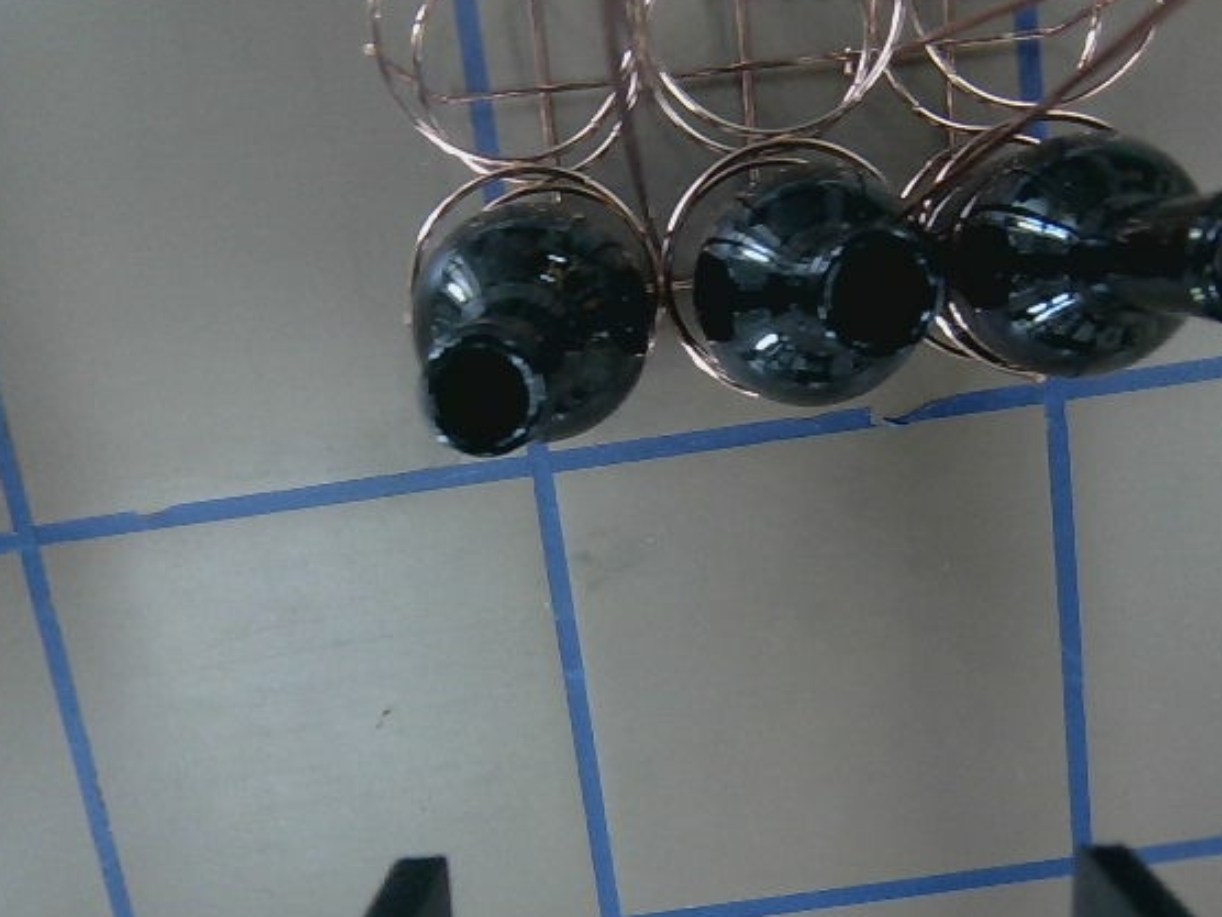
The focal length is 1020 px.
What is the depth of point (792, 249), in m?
0.281
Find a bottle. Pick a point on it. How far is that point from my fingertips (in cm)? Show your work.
Where the fingertips would meet: pixel (756, 872), depth ≈ 16.0 cm
Bottle: pixel (535, 297), depth ≈ 24.1 cm
Forward = object depth − fingertip depth = 24.1 − 16.0 = 8.1 cm
Right of the fingertips ≈ -4.7 cm
Down from the fingertips ≈ -10.6 cm
Total distance = √(forward² + right² + down²) = √(8.1² + (-4.7)² + (-10.6)²) = 14.1 cm
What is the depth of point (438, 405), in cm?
21.1
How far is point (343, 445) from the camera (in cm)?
46.5
